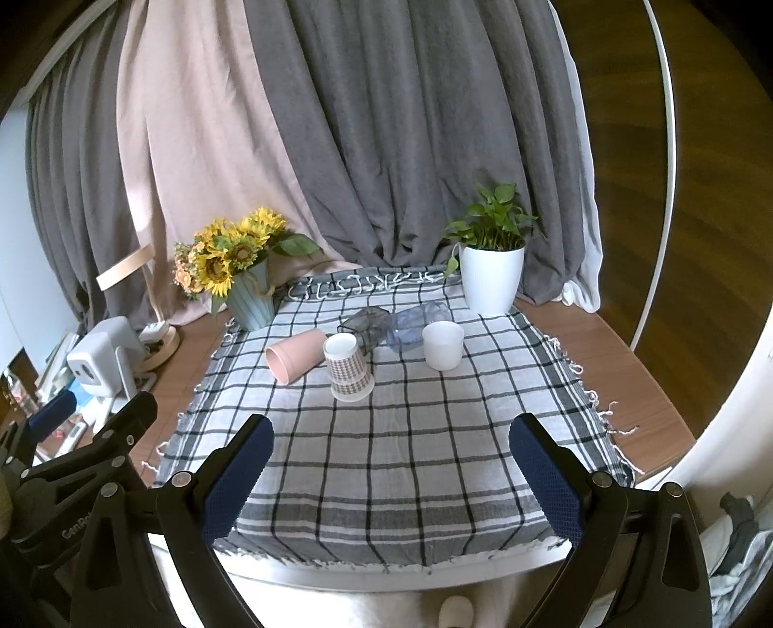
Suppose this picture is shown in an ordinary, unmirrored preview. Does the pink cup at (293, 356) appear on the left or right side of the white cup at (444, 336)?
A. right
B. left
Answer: B.
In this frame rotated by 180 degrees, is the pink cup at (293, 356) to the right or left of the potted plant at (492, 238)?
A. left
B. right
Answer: B.
